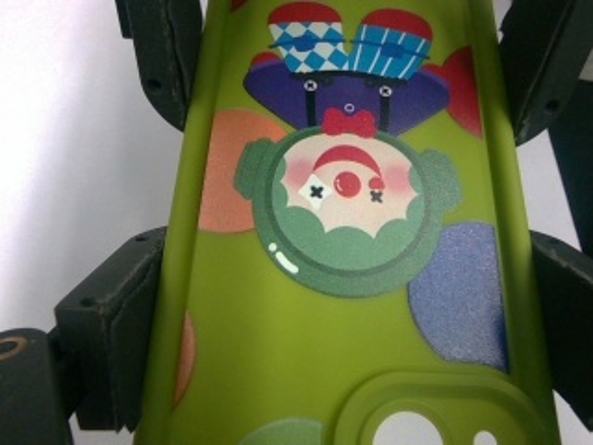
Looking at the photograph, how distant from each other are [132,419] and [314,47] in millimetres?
79

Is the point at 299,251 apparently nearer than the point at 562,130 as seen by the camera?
Yes

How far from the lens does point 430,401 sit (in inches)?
2.57

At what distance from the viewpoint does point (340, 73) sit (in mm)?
85

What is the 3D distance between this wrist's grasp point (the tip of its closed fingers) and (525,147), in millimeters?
150

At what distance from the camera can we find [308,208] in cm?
7.7

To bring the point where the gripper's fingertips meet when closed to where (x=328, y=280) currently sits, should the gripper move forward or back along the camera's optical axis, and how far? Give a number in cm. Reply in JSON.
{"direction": "back", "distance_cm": 4.0}

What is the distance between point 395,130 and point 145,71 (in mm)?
51

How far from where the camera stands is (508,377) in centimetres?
6.8

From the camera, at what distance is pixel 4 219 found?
0.178 metres

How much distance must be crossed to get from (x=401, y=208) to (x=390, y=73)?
0.100ft

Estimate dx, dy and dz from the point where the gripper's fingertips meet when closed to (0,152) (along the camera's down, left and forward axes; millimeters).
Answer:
(-39, 151, 77)

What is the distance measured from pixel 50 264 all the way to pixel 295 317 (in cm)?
14.5

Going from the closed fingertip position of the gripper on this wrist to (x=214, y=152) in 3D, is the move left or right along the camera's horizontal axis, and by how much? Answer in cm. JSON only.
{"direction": "left", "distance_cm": 2.9}

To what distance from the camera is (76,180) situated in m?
0.185

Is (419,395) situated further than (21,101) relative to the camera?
No

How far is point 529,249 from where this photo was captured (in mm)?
74

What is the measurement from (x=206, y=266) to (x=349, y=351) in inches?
1.16

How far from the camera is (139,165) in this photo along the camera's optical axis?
0.190 m

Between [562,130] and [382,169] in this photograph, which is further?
[562,130]

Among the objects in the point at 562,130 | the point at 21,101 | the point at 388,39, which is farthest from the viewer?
the point at 562,130

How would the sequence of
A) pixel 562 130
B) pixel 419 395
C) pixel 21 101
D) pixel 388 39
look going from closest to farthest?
1. pixel 419 395
2. pixel 388 39
3. pixel 21 101
4. pixel 562 130

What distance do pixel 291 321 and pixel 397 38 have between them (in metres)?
0.064

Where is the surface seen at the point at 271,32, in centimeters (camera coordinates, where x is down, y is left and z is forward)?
(-4.2, 0.6, 8.9)

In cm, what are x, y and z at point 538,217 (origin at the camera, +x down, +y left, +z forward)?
(-0.2, -11.7, 19.1)

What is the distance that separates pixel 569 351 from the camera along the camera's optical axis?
0.066m

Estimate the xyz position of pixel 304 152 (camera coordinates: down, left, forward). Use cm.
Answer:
(-1.4, -0.2, 8.0)
